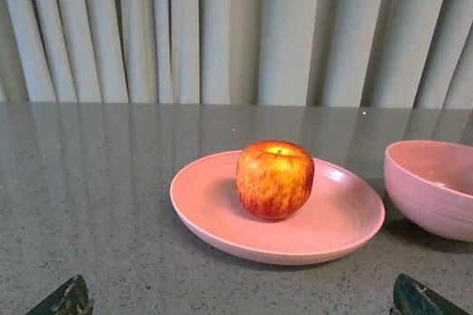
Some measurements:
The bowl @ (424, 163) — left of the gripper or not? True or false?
false
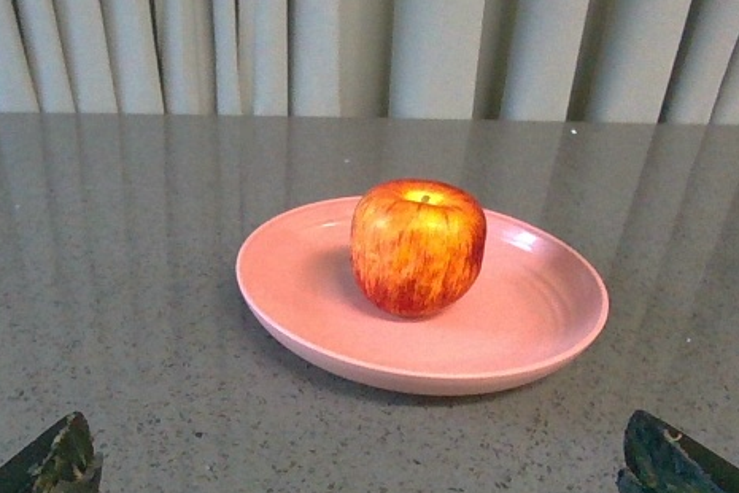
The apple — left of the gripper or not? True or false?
false
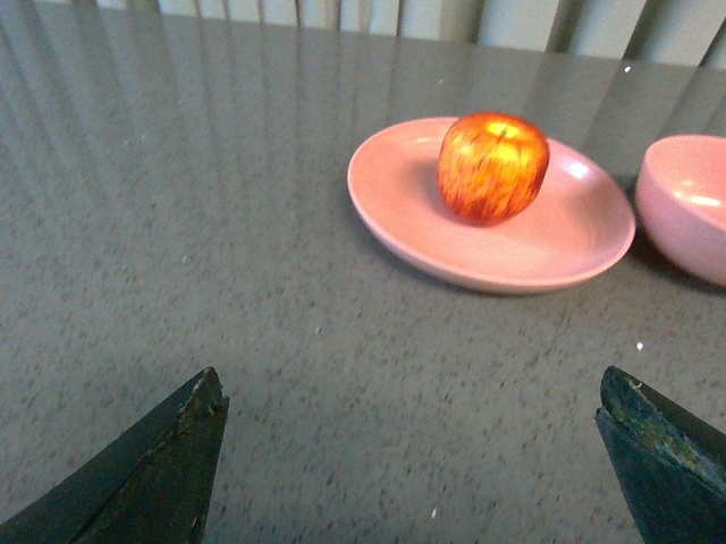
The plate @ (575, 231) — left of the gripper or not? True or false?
false
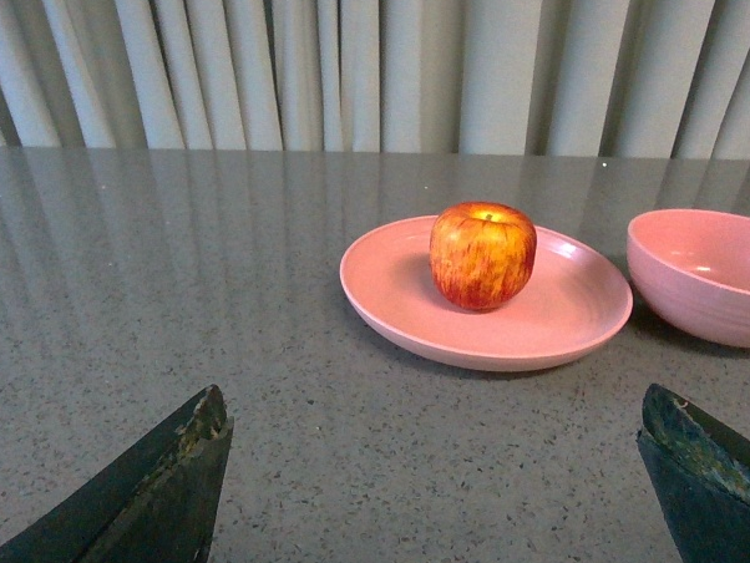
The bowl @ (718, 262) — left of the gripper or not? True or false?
false
